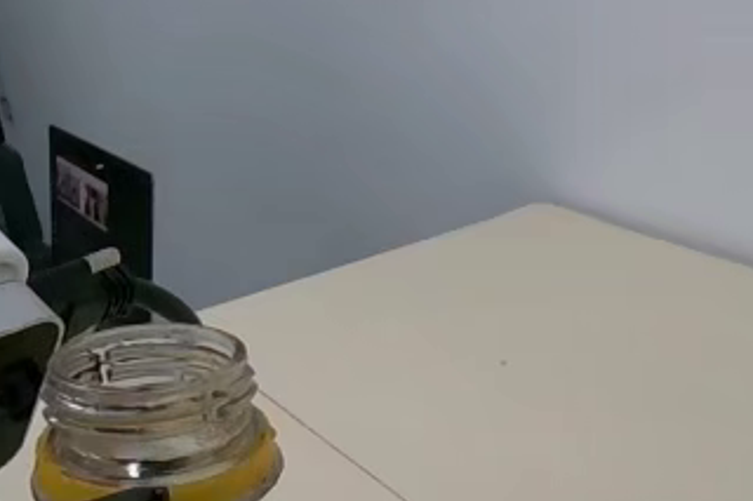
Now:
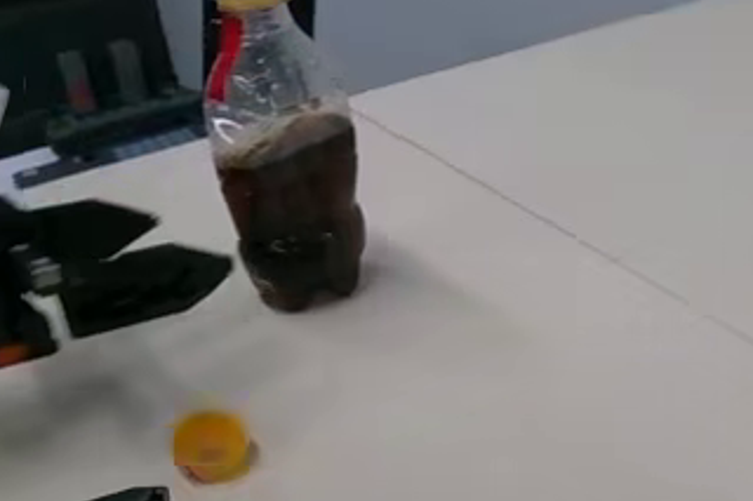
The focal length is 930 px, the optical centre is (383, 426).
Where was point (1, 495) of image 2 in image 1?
out of view
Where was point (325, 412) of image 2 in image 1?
out of view
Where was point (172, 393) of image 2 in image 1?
out of view
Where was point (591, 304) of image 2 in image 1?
out of view
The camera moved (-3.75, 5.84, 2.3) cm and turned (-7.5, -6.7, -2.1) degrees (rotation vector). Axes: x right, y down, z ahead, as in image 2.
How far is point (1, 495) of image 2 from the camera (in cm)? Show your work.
Same point in image 1: out of view, so can't triangulate
Estimated depth ≈ 35.6 cm
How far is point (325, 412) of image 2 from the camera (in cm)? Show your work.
Same point in image 1: out of view, so can't triangulate
Estimated depth ≈ 37.4 cm
